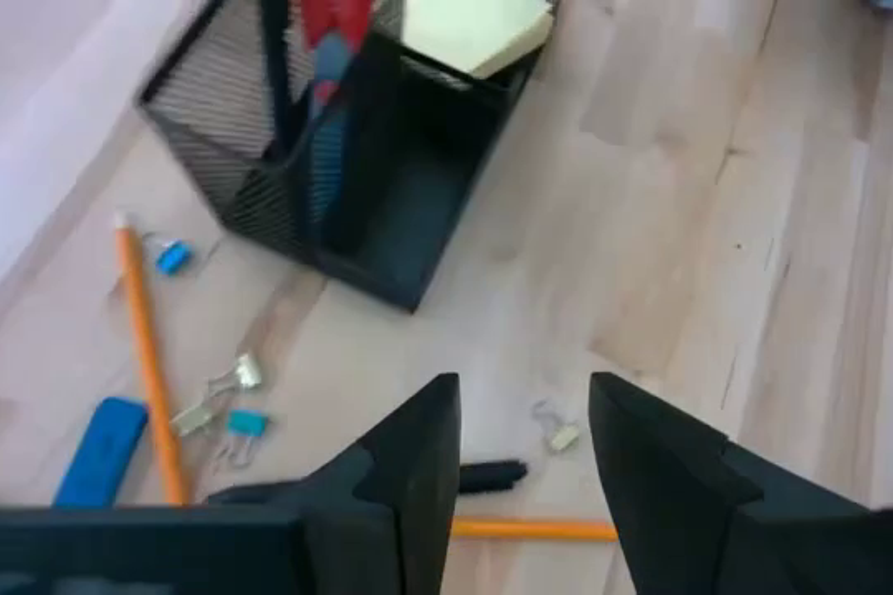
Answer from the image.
gripper line to the dark pen located at column 490, row 476, vertical (wrist cam) (meters) ... 0.104 down
gripper advance to level with the orange pencil located at column 149, row 359 (meters) ... 0.119
the orange pencil located at column 149, row 359 horizontal offset from tool tip (meters) ... 0.158 left
end effector lateral offset to the dark pen located at column 490, row 476 (meters) ... 0.005 left
